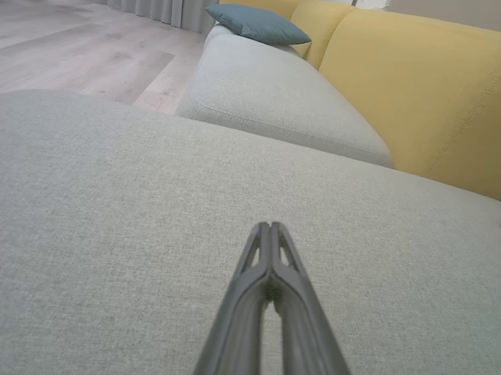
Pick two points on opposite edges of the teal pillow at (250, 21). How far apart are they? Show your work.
Actual span ≈ 65.6 cm
Edges: (206, 7), (310, 41)
Apparent span = √((310 - 206)² + (41 - 7)²) = 109 px
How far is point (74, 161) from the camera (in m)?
0.259
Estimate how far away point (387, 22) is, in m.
1.009
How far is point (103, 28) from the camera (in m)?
2.143
